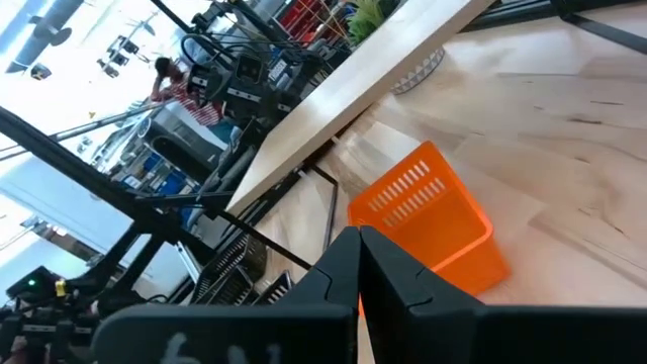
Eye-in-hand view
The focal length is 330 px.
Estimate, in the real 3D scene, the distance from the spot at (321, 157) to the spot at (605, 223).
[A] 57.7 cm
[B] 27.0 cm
A

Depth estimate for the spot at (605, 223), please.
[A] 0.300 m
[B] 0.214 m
B

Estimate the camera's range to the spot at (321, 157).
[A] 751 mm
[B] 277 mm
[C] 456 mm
A

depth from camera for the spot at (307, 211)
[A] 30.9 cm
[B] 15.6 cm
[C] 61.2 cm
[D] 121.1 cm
C

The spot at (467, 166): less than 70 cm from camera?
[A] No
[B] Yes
B

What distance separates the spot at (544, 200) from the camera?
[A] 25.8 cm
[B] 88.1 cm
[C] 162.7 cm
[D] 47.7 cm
A

